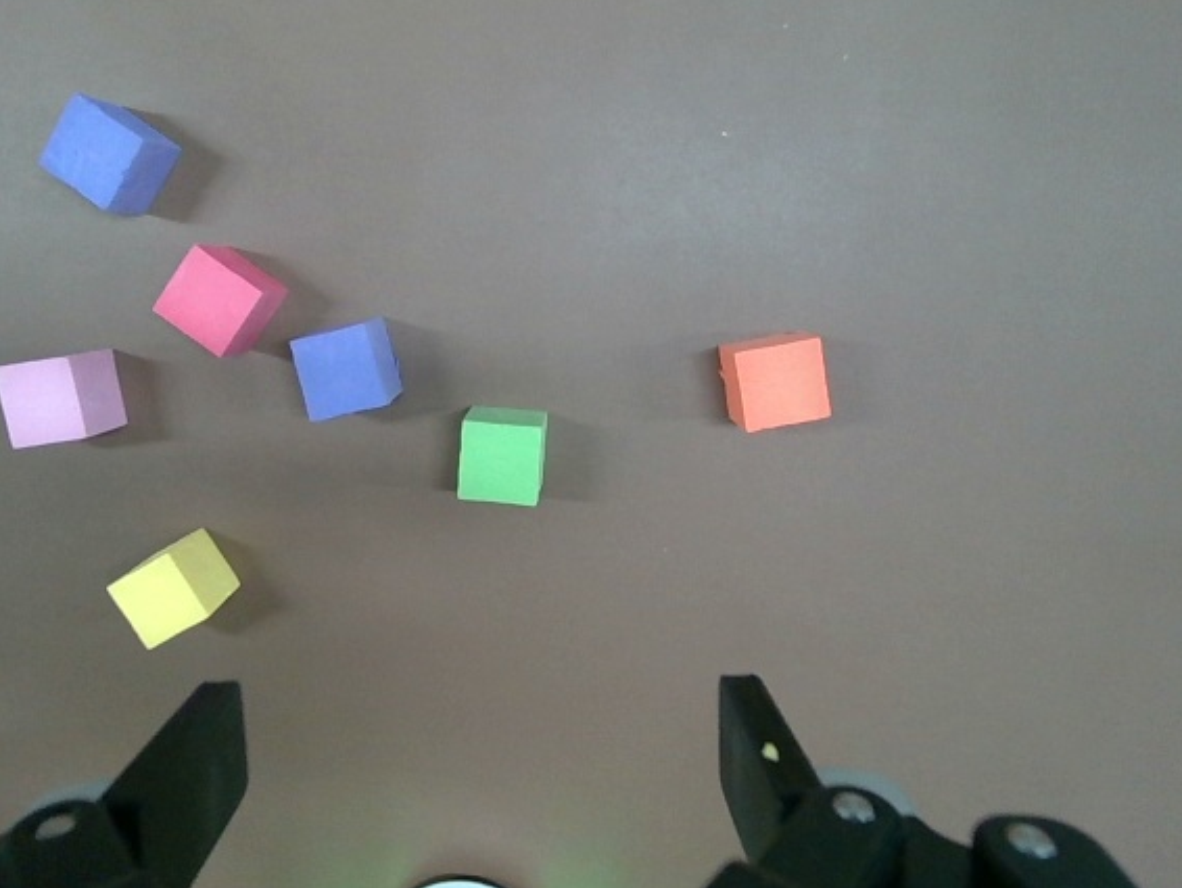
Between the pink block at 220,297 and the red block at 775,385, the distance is 40.2 cm.
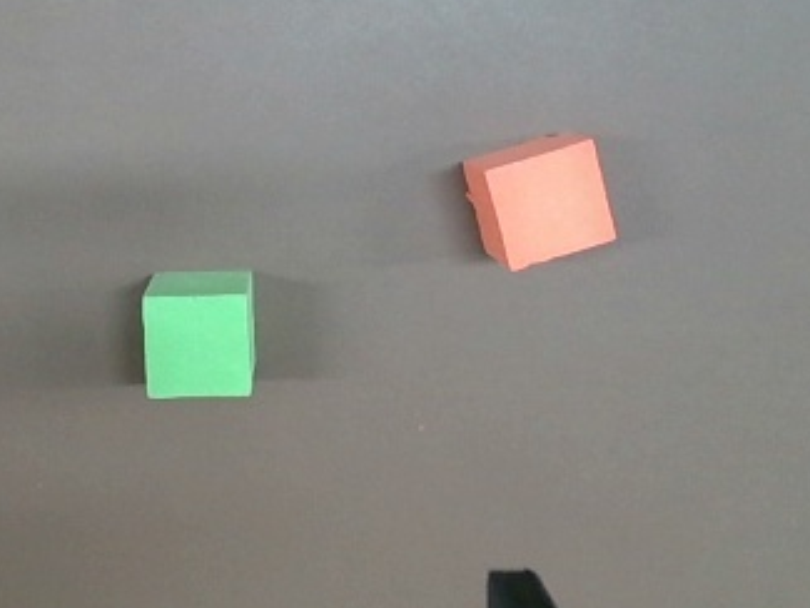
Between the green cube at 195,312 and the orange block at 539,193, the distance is 19.9 cm.
